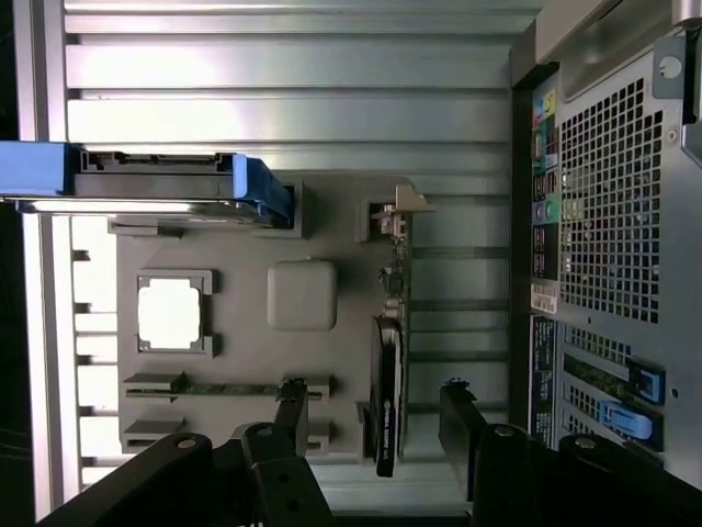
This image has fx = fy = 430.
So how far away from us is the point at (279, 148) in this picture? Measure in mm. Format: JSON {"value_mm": 321}
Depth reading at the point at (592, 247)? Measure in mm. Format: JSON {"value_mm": 237}
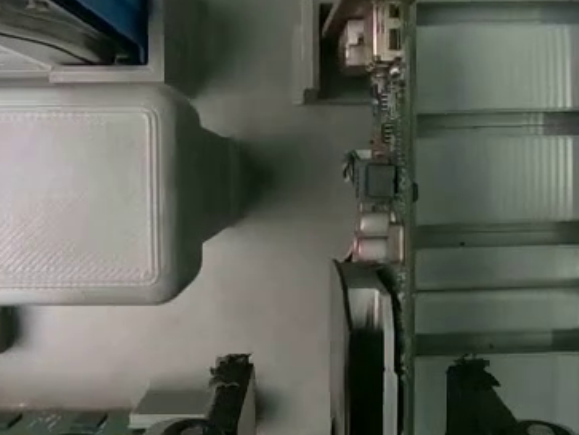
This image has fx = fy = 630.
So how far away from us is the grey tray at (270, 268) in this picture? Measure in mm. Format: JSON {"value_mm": 223}
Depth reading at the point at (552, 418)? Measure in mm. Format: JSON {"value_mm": 226}
